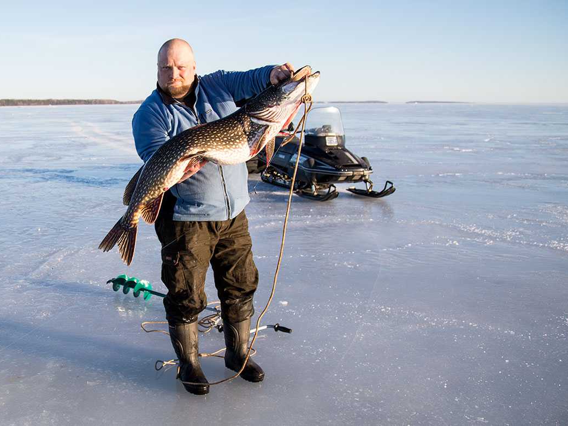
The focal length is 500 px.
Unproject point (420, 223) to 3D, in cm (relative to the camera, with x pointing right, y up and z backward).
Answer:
(169, -13, -622)

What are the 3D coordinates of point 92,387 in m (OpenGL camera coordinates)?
(-1.03, -0.94, -2.72)

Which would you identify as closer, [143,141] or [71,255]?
[143,141]

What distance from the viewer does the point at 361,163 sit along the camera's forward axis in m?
7.73

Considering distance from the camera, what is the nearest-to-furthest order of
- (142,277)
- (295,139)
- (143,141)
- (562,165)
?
(143,141) < (142,277) < (295,139) < (562,165)

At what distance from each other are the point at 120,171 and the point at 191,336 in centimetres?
862

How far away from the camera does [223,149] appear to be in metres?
2.37

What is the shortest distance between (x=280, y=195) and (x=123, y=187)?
285 centimetres

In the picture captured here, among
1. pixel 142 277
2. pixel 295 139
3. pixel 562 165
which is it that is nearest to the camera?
pixel 142 277

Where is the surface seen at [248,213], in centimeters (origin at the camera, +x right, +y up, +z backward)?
(-49, 0, -692)

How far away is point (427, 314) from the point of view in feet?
11.7

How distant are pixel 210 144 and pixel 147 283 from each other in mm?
1876

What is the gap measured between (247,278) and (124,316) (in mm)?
1259

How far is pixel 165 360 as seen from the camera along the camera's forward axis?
9.95 feet

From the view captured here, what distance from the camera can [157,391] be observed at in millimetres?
2695

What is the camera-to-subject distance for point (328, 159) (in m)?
7.75

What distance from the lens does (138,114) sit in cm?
252

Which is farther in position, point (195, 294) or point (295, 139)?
point (295, 139)

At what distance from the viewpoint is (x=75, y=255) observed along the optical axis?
4858mm

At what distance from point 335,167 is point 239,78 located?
4.89m

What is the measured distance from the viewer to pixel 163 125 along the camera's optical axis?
2.50 m

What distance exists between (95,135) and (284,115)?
19369 mm

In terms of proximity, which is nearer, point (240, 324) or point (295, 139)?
point (240, 324)
